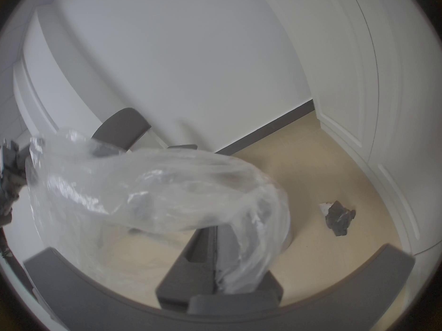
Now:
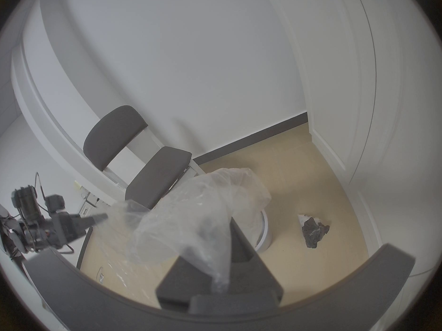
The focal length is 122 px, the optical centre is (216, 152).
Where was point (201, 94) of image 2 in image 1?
[203, 92]
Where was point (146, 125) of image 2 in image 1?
[149, 126]
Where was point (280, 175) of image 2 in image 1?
[294, 166]
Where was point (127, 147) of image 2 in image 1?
[130, 149]
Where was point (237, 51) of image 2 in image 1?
[234, 45]
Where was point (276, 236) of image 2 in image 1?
[297, 231]
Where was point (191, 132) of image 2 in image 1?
[196, 133]
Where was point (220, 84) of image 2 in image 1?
[220, 80]
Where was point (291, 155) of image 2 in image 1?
[302, 144]
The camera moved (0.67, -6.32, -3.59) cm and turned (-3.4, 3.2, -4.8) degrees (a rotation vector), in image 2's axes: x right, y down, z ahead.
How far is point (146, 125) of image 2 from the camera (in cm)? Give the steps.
In image 1: (149, 126)
Lens distortion: too large to triangulate
Depth: about 65.1 cm
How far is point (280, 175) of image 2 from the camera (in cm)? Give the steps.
In image 1: (294, 166)
Lens distortion: too large to triangulate
Depth: about 65.8 cm
